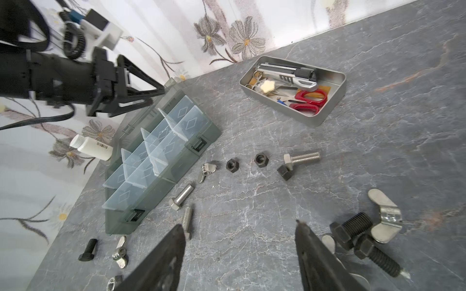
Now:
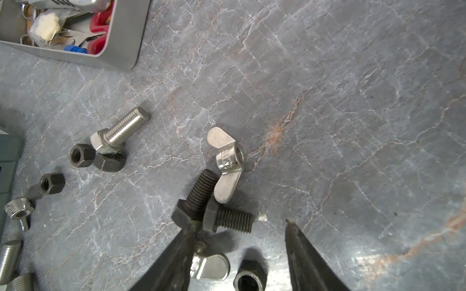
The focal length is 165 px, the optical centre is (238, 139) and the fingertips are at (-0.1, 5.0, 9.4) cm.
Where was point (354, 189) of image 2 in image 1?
out of view
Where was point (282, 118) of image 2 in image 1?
[445, 211]
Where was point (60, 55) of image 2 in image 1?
[268, 101]
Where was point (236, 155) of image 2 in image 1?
[400, 216]
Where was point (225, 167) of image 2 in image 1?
[389, 219]
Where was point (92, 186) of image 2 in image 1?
[257, 180]
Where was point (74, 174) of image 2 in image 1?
[246, 167]
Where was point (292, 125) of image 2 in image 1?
[454, 219]
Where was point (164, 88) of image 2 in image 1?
[337, 147]
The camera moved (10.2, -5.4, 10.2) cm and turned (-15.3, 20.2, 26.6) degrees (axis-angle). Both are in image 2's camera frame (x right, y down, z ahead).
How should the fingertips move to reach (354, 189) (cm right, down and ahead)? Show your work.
Match in image 1: out of view, so can't triangulate
Estimated depth ≈ 10.8 cm
Right of the camera ≈ 7.6 cm
Down from the camera ≈ 3.0 cm
From the fingertips = (right, down, depth) − fingertips = (7.6, 3.0, 10.8) − (-0.1, 5.0, 9.4) = (7.7, -2.0, 1.4) cm
Between the fingers? no
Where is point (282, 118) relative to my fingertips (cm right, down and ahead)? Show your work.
Match in image 1: (445, 211)
Lens distortion: small
Without the rotation = (445, 211) rotated by (15.3, -20.2, -26.6) degrees = (337, 92)
Parallax in x = 337 − 282 = 55 px
Pixels from centre = 337 − 238 = 99 px
Depth = (focal length × move right − pixels from centre × move ahead) / parallax = (165 × 10.2 − 99 × 10.2) / 55 = (1683 − 1009.8) / 55 = 673.2 / 55 = 12.2 cm
Right of the camera = (x − centre x) × depth / focal length = (282 − 238) × 12.2 / 165 = 3.3 cm
Down from the camera = (y − centre y) × depth / focal length = (118 − 139) × 12.2 / 165 = -1.6 cm
From the fingertips = (right, down, depth) − fingertips = (3.3, -1.6, 12.2) − (-0.1, 5.0, 9.4) = (3.4, -6.6, 2.8) cm
Between the fingers? no
